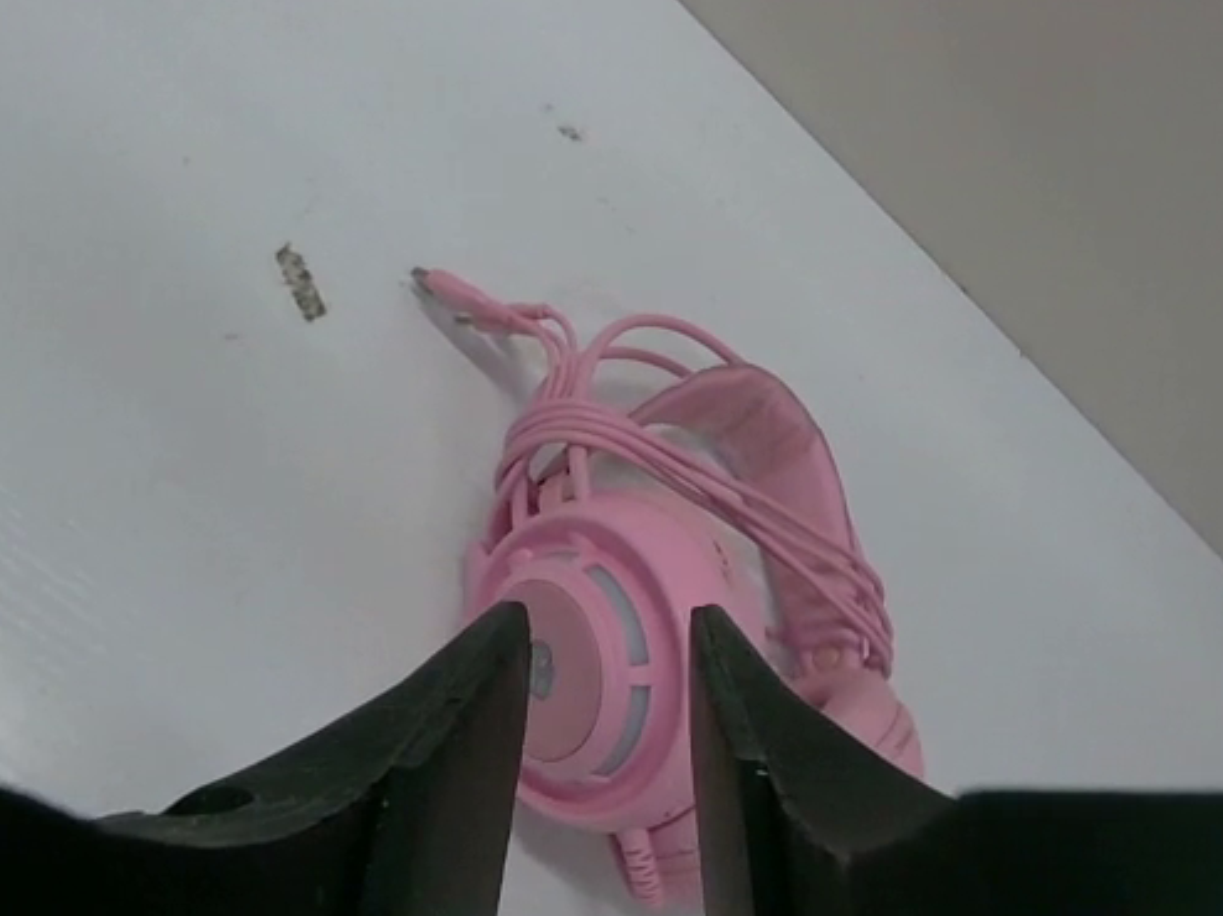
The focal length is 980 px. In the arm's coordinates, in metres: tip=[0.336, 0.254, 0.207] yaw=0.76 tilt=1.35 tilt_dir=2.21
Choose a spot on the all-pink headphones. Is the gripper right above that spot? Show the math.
All-pink headphones: at (607, 568)
Spot straight below the gripper: (319, 796)
Error right in the image ~ 0.053 m
Error up in the image ~ 0.057 m
Image right, in the arm's axes = (cos(yaw), sin(yaw)) = (cos(0.76), sin(0.76)) = (0.725, 0.689)
Image up, in the arm's axes = (-sin(yaw), cos(yaw)) = (-0.689, 0.725)
Move = error right * image right + error up * image up = 0.053 * (0.725, 0.689) + 0.057 * (-0.689, 0.725) = (-0.001, 0.078) m
Target = tip + move = (0.336, 0.254) + (-0.001, 0.078) = (0.335, 0.332) m
Length of the move = sqrt((-0.001)**2 + 0.078**2) = 0.078 m
Lined up (within 0.02 m)? 0.078 >= 0.02, so no
